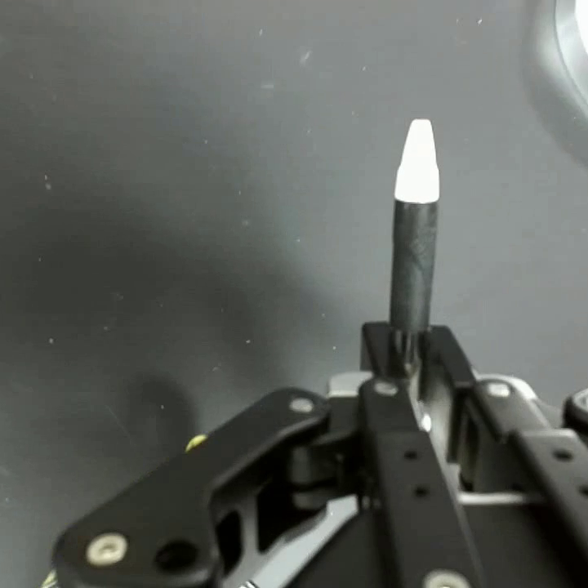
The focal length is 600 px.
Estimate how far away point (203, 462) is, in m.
0.102
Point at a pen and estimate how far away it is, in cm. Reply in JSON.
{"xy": [415, 261], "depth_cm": 16.1}
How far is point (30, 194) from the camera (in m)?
0.269
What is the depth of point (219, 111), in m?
0.293
